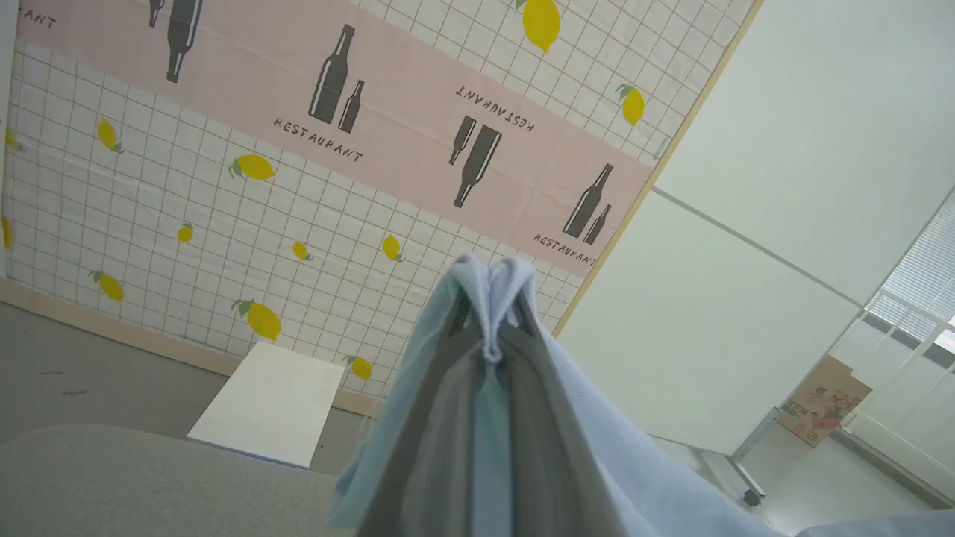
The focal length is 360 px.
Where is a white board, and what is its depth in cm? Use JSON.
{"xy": [268, 403], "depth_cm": 75.0}
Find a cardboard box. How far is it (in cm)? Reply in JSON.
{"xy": [821, 399], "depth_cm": 227.4}
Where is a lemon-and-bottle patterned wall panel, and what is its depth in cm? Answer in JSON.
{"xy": [298, 186], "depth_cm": 75.0}
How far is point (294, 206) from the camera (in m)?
0.763
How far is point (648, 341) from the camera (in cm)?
125.9
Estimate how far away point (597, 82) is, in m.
0.746
